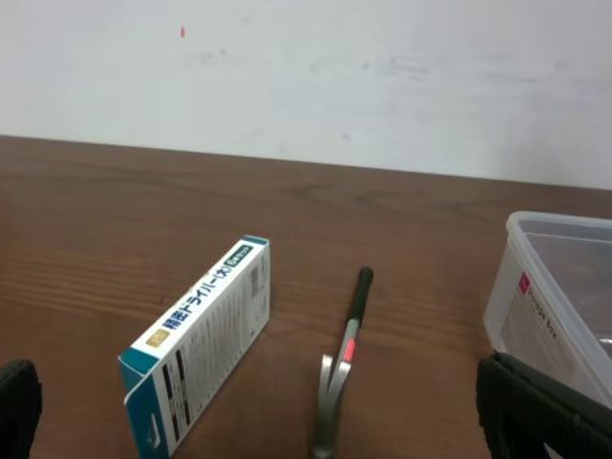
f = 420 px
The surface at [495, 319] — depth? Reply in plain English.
The distance from the camera to the surface at [495, 319] comes out to 334 mm.
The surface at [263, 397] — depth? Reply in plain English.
The distance from the camera to the surface at [263, 397] comes out to 280 mm.
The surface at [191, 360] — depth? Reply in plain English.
The distance from the camera to the surface at [191, 360] comes out to 233 mm.
